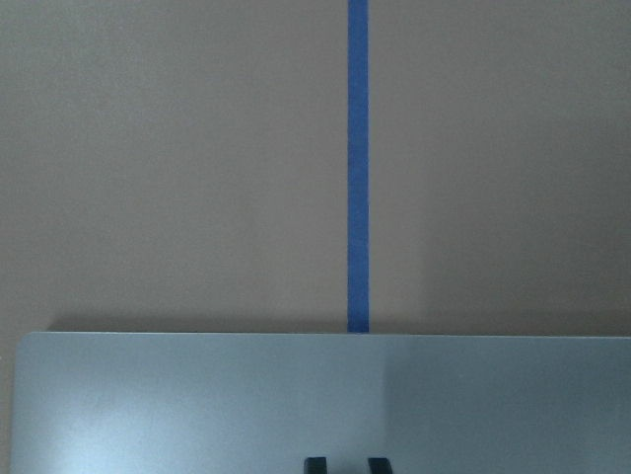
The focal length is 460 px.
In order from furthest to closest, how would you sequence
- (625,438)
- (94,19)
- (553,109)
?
(94,19) → (553,109) → (625,438)

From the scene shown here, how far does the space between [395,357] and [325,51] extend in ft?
0.49

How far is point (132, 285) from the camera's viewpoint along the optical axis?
0.722ft

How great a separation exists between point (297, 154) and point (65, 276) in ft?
0.42

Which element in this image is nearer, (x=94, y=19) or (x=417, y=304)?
(x=417, y=304)

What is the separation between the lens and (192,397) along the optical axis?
207mm

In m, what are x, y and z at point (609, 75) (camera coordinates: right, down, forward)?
(0.138, -0.077, 0.214)

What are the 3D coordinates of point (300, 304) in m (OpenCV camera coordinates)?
(-0.007, 0.030, 0.214)

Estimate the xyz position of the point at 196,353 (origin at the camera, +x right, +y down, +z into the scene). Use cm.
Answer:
(-5.4, 5.2, 20.9)

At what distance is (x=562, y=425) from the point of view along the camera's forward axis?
0.20 m

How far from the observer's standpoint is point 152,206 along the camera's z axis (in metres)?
0.22

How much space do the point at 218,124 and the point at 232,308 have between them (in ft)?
0.29

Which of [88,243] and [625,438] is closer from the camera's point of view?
[625,438]

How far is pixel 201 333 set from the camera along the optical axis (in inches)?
8.28

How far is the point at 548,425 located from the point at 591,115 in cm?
14.1

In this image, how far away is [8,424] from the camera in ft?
0.71

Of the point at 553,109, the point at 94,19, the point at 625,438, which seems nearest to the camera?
the point at 625,438

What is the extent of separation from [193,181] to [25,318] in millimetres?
105

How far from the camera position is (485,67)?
0.22 m

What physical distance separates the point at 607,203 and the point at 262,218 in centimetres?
15.9

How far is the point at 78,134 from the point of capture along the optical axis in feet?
0.75

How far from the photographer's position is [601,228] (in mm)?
207
